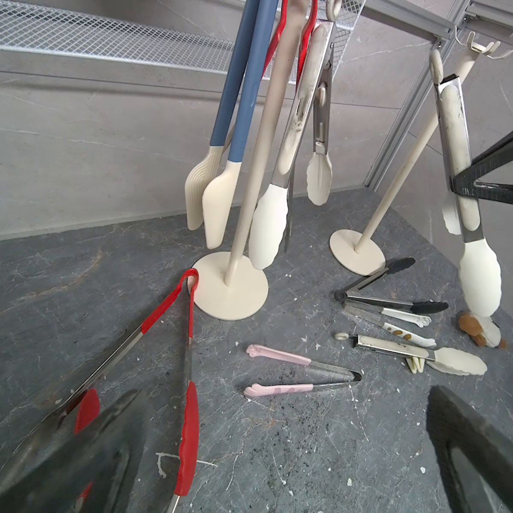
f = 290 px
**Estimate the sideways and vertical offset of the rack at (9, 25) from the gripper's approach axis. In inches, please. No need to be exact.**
It's 11 in left and 6 in up in the gripper's frame.

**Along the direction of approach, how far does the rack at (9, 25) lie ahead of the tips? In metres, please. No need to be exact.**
0.28 m in the pointing direction.

